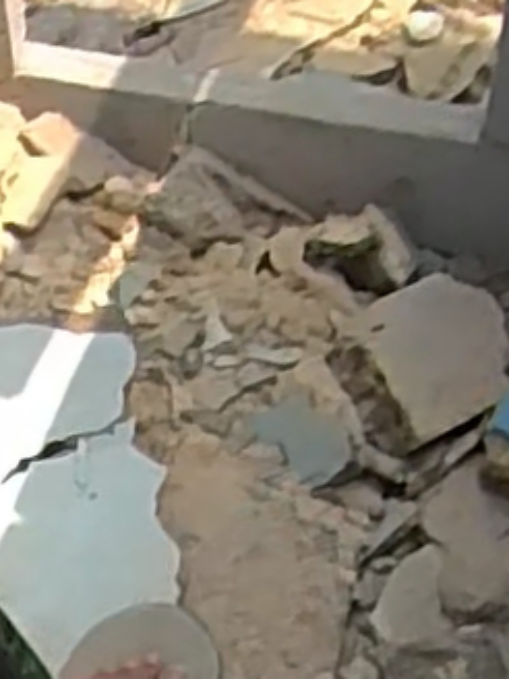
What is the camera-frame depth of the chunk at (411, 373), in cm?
144.0
